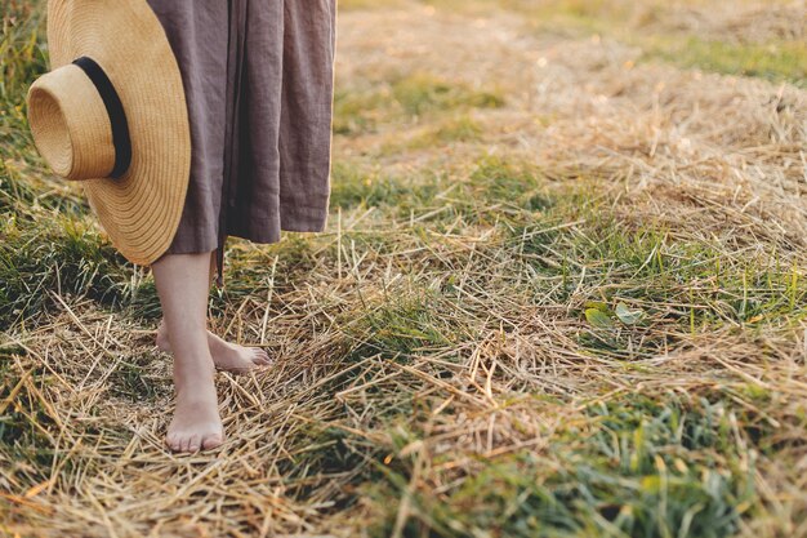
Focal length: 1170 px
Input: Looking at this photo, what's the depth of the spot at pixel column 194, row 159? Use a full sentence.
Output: The camera sees the spot at pixel column 194, row 159 at a depth of 1.697 m.
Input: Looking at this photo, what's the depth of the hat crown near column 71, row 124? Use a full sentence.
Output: The camera sees the hat crown near column 71, row 124 at a depth of 1.662 m.
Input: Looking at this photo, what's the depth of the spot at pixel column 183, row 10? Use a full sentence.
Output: The camera sees the spot at pixel column 183, row 10 at a depth of 1.662 m.
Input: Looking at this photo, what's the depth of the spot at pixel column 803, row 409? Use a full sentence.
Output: The camera sees the spot at pixel column 803, row 409 at a depth of 1.534 m.
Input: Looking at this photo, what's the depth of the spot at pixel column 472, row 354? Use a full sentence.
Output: The camera sees the spot at pixel column 472, row 354 at a depth of 1.803 m.
